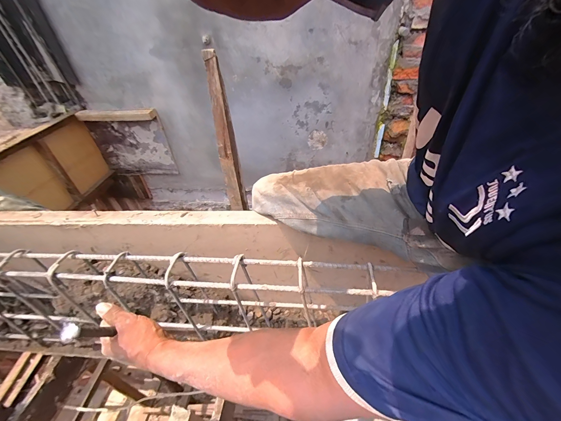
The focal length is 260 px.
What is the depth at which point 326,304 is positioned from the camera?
658 millimetres

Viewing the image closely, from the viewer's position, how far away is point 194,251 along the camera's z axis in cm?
67.3

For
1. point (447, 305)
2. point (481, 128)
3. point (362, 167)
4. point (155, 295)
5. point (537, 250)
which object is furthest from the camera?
point (155, 295)

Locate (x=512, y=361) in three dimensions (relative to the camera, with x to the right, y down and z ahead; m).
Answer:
(0.102, 0.067, 0.113)

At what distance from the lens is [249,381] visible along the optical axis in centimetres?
26.2

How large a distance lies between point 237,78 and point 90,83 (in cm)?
76.2

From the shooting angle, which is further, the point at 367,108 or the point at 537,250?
the point at 367,108

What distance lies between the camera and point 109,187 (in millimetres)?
1581

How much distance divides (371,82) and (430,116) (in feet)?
3.439

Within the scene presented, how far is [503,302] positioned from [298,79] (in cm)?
122.4

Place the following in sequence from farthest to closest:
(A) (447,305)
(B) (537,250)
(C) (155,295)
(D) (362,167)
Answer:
(C) (155,295)
(D) (362,167)
(A) (447,305)
(B) (537,250)

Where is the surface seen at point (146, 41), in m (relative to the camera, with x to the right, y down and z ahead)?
(-0.599, -0.757, 1.146)

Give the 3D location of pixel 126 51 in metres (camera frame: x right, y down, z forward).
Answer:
(-0.689, -0.713, 1.150)

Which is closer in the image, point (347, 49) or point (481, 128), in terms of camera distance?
point (481, 128)

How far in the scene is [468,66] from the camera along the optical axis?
18.7cm

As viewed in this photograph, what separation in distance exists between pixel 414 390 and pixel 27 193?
62.42 inches

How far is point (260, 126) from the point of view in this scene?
133.8 cm

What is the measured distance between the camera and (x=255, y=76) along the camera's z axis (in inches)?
46.43

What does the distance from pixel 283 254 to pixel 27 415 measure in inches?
32.61

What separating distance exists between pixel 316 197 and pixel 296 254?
0.189 metres

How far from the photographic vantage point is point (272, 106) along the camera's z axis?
4.168ft

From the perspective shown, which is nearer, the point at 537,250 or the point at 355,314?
the point at 537,250

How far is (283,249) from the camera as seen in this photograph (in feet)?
2.118
